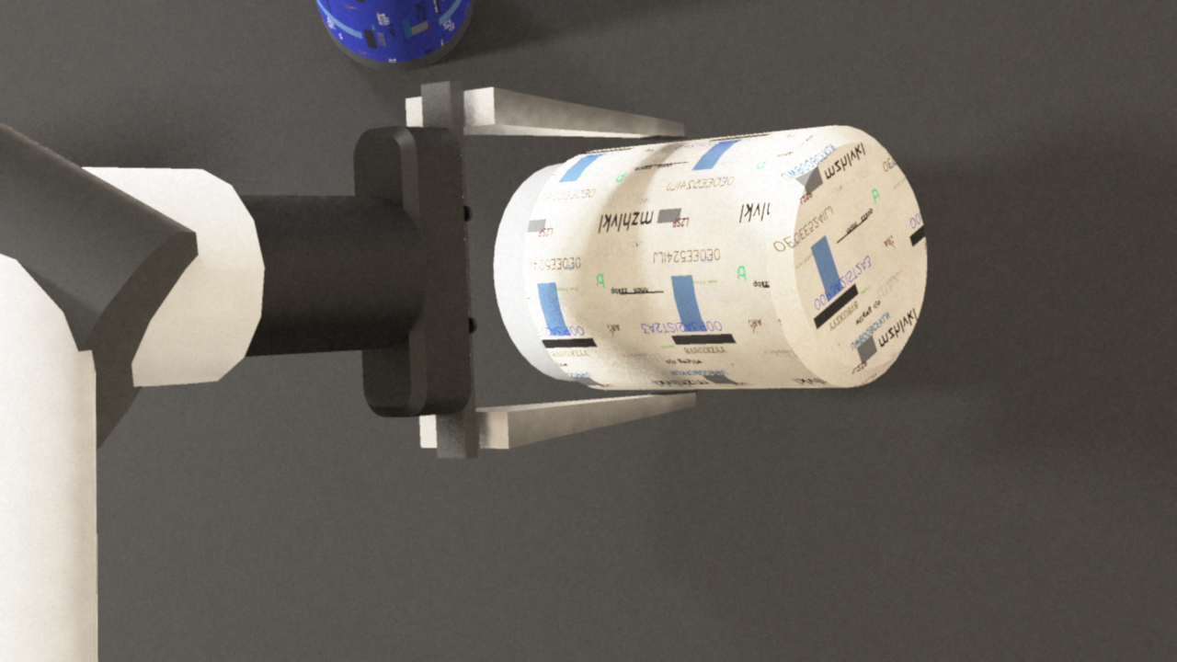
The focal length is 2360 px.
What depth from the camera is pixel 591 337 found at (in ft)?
2.65

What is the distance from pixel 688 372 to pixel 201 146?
25.9 centimetres

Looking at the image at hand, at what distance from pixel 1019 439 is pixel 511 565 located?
206mm

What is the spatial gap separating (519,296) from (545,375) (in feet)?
0.37

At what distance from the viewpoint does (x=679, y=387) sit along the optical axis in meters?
0.82

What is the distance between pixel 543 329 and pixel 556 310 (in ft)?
0.04

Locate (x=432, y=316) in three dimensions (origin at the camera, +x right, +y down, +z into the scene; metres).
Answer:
(-0.046, -0.004, 0.702)

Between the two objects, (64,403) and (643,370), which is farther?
(643,370)

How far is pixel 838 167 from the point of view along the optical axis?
0.77 m

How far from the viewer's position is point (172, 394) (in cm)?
93.2

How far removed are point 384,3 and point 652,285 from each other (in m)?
0.17

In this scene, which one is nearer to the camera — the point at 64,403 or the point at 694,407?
the point at 64,403

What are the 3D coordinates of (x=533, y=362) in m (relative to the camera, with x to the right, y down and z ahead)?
(-0.020, 0.011, 0.844)

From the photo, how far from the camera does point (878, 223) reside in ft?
2.56

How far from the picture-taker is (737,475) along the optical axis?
0.93 meters

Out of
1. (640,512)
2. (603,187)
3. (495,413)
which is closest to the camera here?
(495,413)

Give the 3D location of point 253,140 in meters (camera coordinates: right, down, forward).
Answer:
(-0.135, -0.077, 0.950)

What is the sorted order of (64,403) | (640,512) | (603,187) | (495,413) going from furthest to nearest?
(640,512) > (603,187) > (495,413) > (64,403)

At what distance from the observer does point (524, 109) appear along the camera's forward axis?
73.2 cm

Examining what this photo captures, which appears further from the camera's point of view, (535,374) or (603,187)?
(535,374)

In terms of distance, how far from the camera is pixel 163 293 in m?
0.61

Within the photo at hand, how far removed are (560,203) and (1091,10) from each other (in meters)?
0.28

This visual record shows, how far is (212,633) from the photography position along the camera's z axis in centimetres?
91.6
